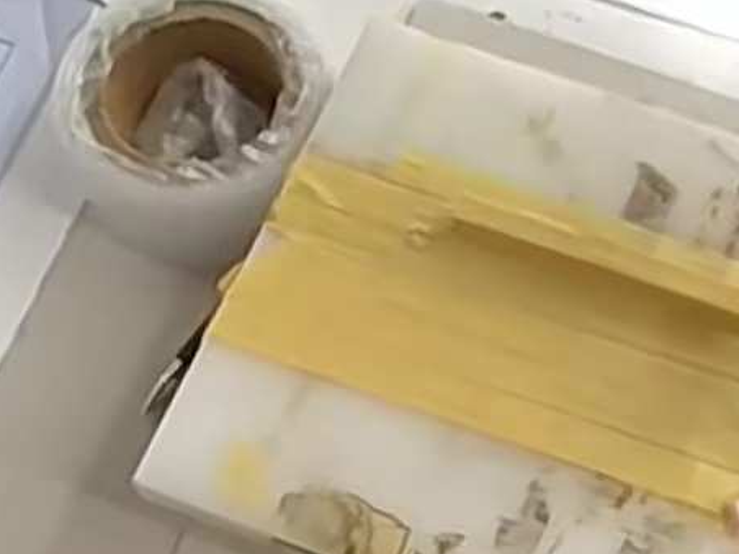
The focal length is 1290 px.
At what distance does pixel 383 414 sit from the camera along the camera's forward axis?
42.1 centimetres

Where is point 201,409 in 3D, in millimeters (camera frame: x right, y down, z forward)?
(-54, 43, 423)

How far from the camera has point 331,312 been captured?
0.435 m

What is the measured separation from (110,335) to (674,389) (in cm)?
21.6

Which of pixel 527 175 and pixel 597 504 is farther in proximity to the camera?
pixel 527 175

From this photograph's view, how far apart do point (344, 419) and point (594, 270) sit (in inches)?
3.87

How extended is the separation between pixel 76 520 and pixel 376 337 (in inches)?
5.24

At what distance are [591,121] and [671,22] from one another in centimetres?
12.6

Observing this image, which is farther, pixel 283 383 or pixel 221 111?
pixel 221 111

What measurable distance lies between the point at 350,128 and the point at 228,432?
12.3 cm

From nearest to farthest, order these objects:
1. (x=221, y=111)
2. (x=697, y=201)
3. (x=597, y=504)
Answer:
(x=597, y=504) < (x=697, y=201) < (x=221, y=111)

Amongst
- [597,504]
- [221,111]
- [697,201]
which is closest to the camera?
[597,504]

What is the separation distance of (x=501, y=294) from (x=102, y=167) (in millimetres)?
160

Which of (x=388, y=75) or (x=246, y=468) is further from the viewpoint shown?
(x=388, y=75)

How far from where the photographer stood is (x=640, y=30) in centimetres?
56.6

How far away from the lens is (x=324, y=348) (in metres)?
0.431

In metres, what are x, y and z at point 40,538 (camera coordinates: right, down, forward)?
(-0.118, 0.094, 0.467)

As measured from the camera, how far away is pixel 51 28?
1.849ft

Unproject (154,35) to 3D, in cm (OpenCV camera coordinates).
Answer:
(-8.2, -9.3, 51.0)

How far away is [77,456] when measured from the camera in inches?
18.90

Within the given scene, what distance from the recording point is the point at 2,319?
0.508m

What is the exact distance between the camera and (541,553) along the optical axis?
398mm

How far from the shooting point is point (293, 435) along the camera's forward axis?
41.8cm
